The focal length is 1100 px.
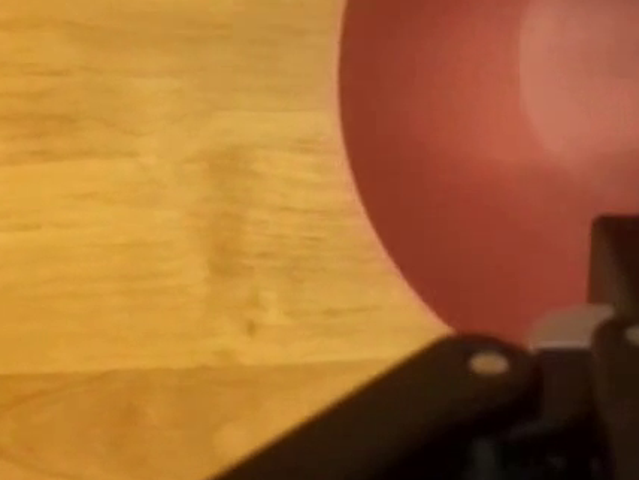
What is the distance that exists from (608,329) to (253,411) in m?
0.283

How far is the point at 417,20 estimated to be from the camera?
296 mm

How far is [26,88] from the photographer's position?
0.385 m

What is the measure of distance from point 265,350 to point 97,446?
80mm

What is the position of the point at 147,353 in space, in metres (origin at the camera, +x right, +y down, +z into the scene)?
(-0.060, 0.040, 0.404)

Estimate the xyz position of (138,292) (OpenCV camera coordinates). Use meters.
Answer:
(-0.063, 0.018, 0.397)

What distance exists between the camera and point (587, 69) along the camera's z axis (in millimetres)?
319

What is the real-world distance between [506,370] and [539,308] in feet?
0.630

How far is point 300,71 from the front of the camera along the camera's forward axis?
353mm

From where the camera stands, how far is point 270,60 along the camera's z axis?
0.355 m

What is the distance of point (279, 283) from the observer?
1.244ft

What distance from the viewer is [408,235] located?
0.298 metres

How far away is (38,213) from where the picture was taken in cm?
39.9

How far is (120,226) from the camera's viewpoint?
391mm

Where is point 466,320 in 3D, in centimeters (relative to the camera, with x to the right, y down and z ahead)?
(4.0, 2.2, 29.6)

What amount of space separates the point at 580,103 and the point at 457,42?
0.043 m

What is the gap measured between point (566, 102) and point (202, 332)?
15.4cm
